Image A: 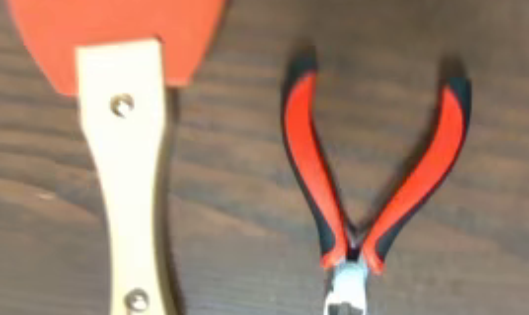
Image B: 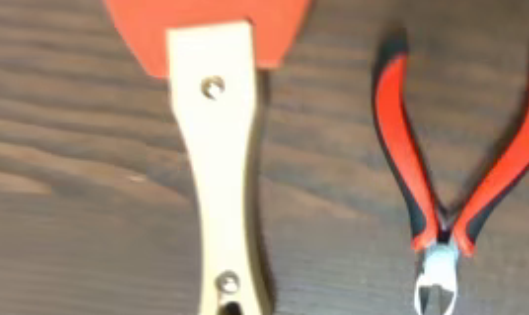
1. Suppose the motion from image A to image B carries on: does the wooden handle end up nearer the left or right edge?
right
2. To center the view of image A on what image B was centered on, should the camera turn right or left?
left
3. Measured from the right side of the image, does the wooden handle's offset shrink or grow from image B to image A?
grow
